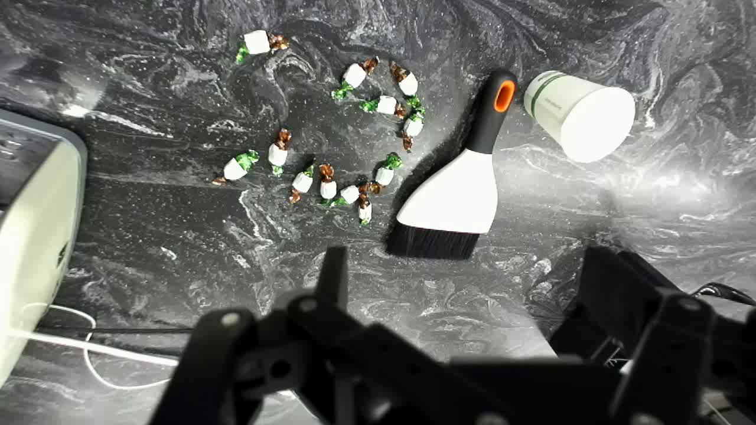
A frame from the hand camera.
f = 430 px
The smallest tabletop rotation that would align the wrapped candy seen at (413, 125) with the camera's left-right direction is 73 deg.
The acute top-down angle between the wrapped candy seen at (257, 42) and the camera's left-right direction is 16 deg.
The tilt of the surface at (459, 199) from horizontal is 4 deg.
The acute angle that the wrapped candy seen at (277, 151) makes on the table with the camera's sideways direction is 71 deg.
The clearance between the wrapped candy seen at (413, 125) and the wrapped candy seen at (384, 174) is 17mm.
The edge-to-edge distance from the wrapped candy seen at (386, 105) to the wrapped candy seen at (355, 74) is 21mm.
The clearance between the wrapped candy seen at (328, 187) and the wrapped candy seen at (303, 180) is 10mm.
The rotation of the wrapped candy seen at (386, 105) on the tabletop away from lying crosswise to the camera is 16 deg.
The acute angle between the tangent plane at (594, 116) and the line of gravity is 80 deg.
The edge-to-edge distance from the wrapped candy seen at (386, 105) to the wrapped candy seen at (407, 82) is 13mm.
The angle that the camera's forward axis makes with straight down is 38 deg.
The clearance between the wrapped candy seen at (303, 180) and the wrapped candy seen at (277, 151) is 18mm.
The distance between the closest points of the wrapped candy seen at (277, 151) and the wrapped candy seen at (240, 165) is 11mm.
